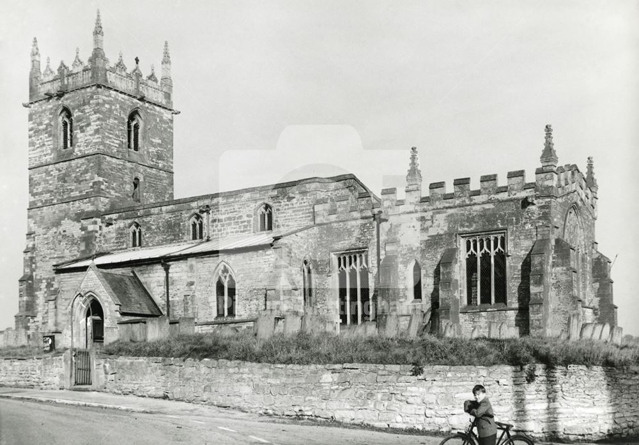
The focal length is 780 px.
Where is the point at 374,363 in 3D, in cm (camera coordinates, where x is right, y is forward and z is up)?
(137, 1955, -354)

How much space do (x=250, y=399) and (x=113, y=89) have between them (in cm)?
2985

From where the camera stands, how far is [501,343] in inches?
787

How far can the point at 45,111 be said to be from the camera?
47.3m

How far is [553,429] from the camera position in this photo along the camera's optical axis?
18031 mm

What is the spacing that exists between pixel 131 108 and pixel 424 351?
32.5m

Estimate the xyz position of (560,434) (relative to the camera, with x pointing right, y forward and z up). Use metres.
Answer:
(5.58, 18.03, -4.91)

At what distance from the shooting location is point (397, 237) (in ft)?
104

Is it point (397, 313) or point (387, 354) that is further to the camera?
point (397, 313)

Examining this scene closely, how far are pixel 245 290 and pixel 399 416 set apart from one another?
50.7ft

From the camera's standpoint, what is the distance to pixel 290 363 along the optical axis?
2050 cm

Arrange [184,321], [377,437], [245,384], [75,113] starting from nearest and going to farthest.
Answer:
[377,437] → [245,384] → [184,321] → [75,113]

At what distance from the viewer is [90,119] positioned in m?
45.5

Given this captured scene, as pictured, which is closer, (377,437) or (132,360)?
(377,437)

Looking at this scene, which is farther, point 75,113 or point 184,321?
point 75,113

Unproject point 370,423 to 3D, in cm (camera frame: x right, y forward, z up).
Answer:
(124, 1906, -492)

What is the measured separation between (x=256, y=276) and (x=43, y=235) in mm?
18912

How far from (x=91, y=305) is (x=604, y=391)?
2399 cm

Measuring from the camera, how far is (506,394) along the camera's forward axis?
18.2 m

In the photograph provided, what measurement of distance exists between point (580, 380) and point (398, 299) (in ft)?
42.8

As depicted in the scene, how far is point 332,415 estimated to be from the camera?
64.2 feet

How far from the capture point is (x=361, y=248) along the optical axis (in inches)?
1276

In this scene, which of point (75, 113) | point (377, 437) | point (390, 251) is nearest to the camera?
point (377, 437)
